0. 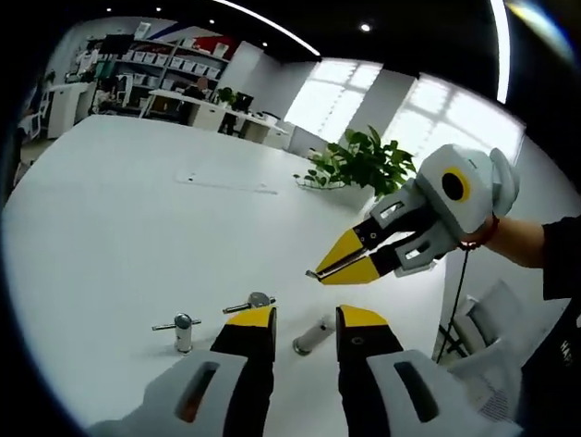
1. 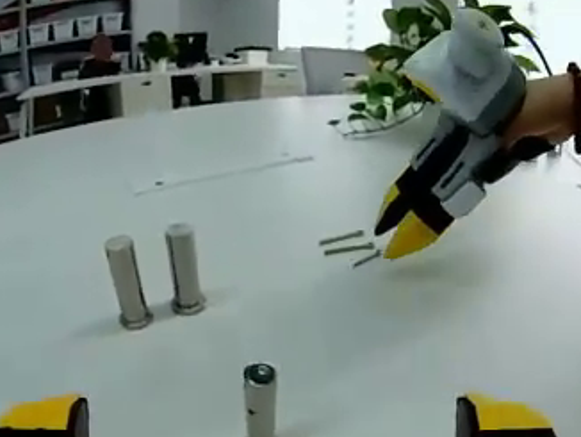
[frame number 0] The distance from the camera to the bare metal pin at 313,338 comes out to 17.5 centimeters.
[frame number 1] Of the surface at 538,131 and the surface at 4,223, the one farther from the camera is the surface at 4,223.
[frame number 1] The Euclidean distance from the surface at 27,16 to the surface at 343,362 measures 569.2 centimeters.
